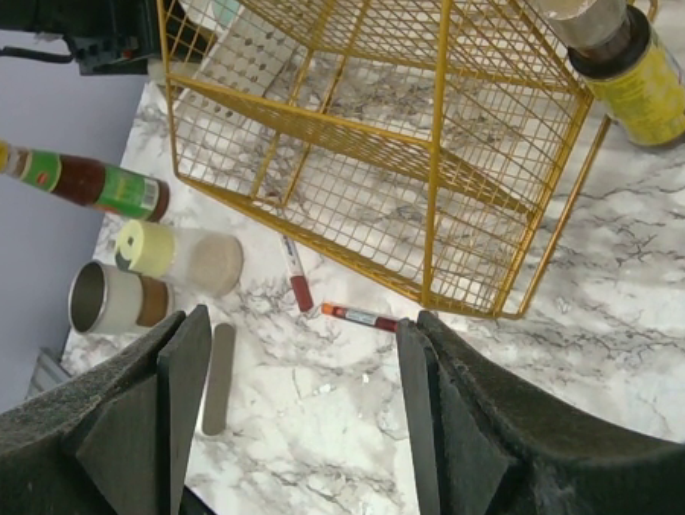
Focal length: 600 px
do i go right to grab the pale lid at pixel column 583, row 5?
Yep
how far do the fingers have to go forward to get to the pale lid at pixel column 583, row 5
144 millimeters
